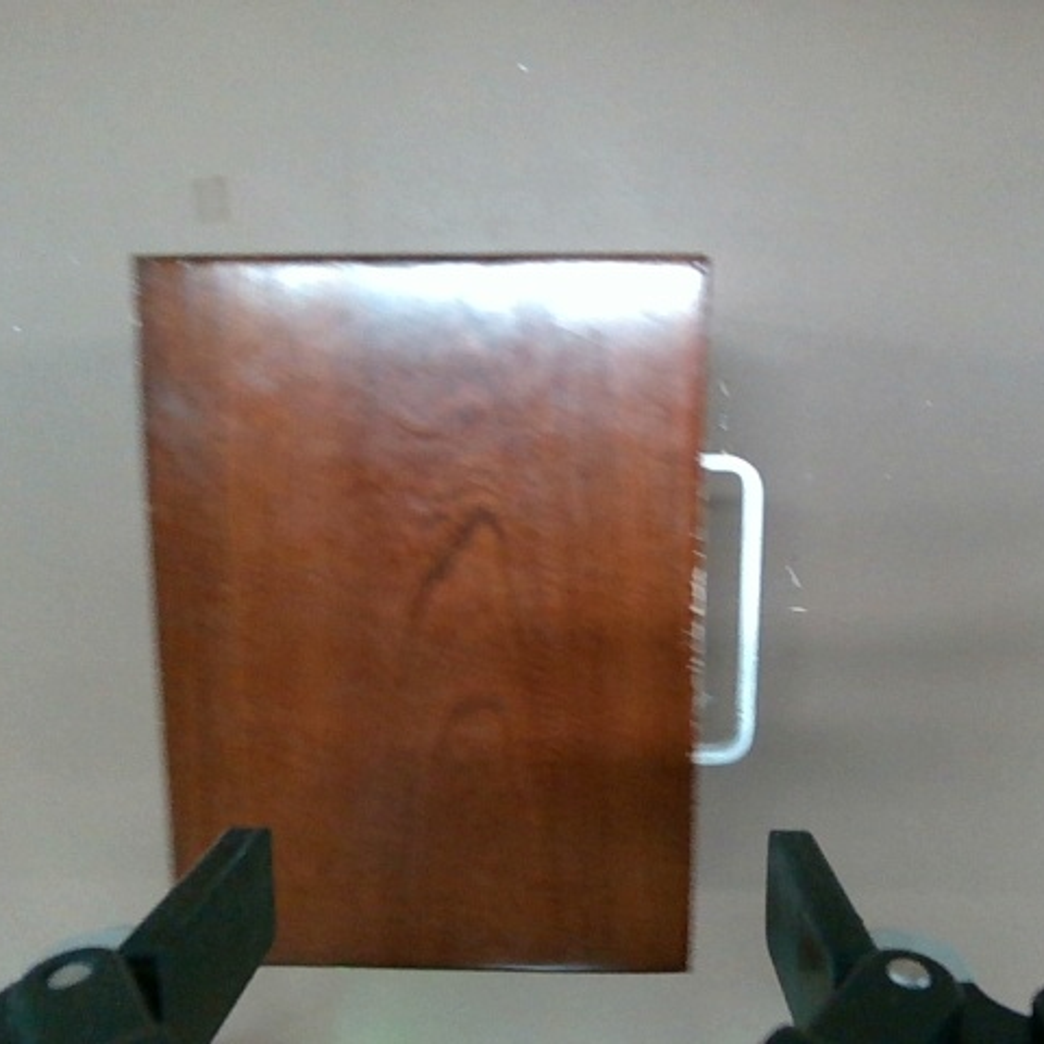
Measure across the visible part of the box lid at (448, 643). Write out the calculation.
Physical size ≈ 33.9 cm
Edge pixels: (448, 257), (448, 966)
Size in the image = 966 - 257 = 709 px
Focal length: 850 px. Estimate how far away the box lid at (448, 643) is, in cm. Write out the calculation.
Depth = focal length * physical size / size in the image = 850 * 33.9 / 709 = 40.6 cm
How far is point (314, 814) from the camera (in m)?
0.406
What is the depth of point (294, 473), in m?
0.384
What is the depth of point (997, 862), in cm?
62.1
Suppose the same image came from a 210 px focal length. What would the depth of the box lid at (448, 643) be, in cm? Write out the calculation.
Depth = focal length * physical size / size in the image = 210 * 33.9 / 709 = 10.0 cm
